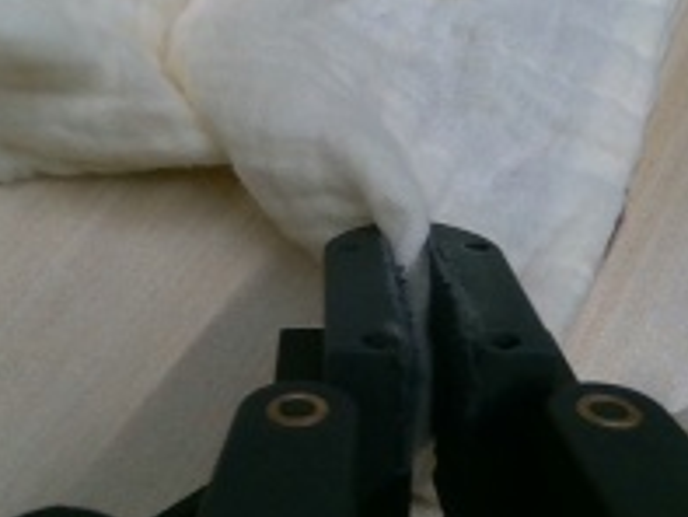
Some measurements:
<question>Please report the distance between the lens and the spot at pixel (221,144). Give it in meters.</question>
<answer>About 0.099 m.</answer>
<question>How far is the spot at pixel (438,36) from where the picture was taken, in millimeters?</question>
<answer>123 mm from the camera.</answer>
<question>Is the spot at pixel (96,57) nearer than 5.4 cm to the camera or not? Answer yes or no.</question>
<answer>no</answer>
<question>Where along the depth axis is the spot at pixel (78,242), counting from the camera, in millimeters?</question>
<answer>114 mm or so.</answer>
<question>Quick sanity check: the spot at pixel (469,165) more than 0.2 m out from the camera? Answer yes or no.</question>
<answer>no</answer>
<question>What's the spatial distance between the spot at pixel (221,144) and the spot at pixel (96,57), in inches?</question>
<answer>approx 0.8 in</answer>
